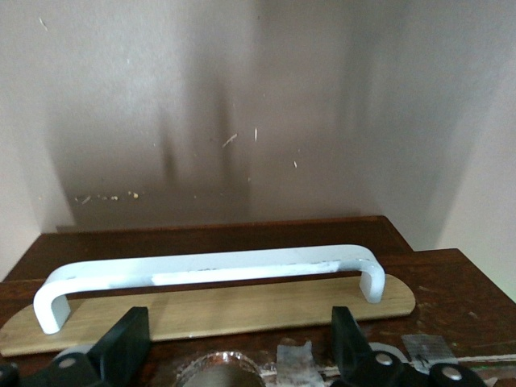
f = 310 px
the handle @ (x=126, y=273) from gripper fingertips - 62 millimetres
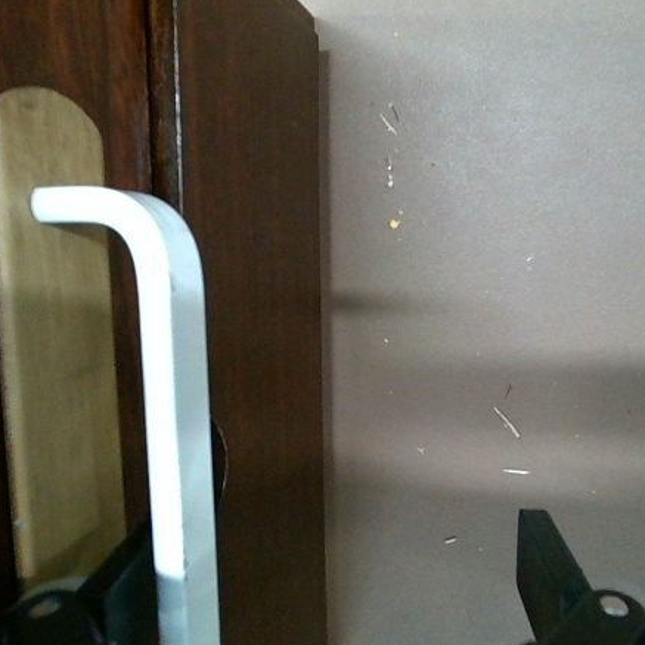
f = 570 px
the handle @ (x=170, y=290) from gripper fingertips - 89 millimetres
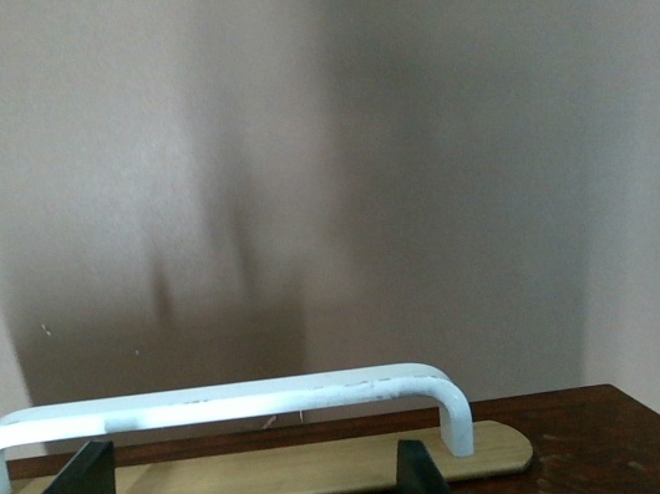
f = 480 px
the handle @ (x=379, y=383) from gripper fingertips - 48 millimetres
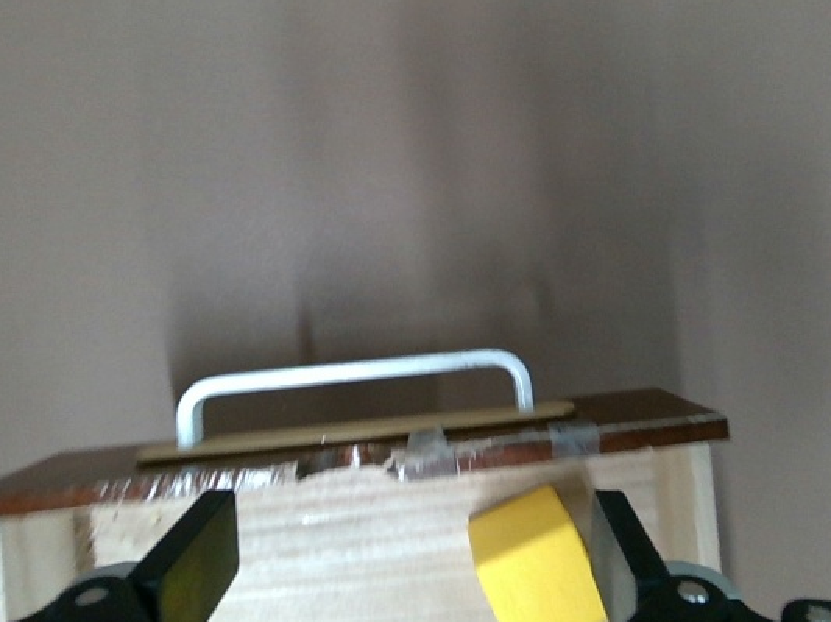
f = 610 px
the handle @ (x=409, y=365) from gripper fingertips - 174 millimetres
